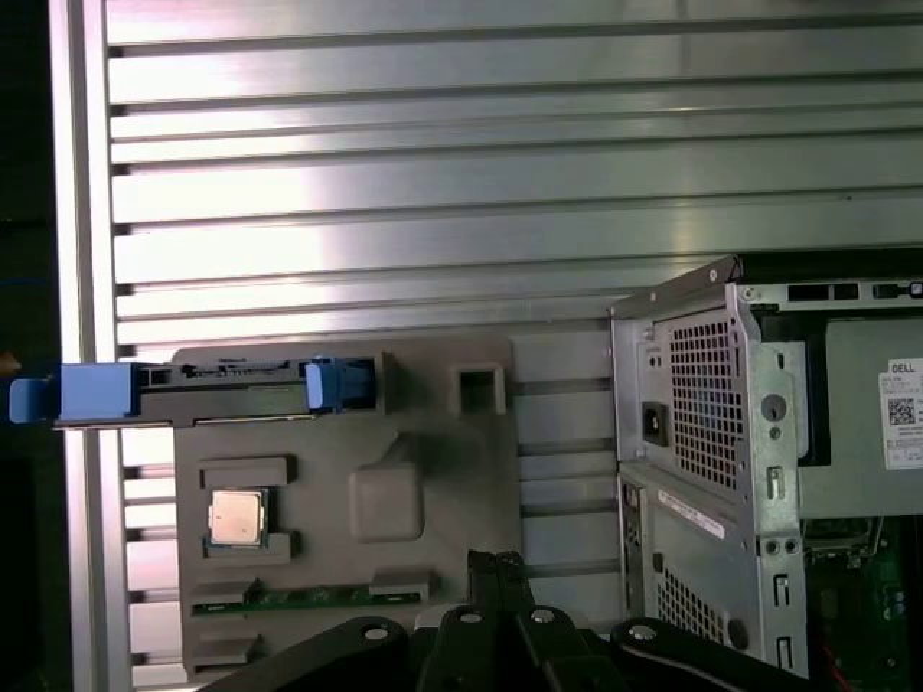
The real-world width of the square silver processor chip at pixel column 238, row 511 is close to 33 millimeters.
